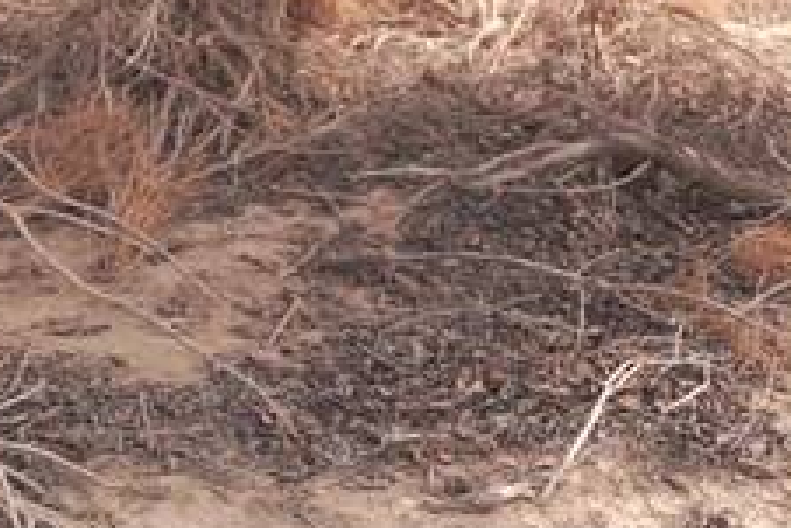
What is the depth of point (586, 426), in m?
2.973
